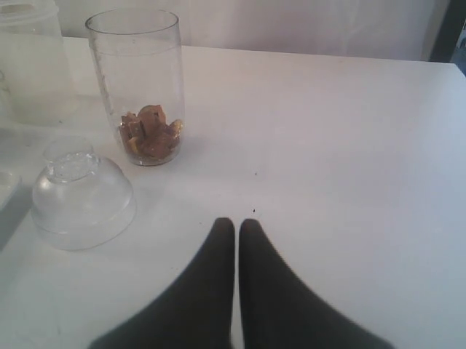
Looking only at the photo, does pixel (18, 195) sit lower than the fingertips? No.
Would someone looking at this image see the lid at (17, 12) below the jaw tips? No.
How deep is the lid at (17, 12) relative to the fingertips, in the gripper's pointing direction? 35.1 centimetres from the fingertips.
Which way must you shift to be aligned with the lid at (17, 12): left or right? Left, as far as I can tell.
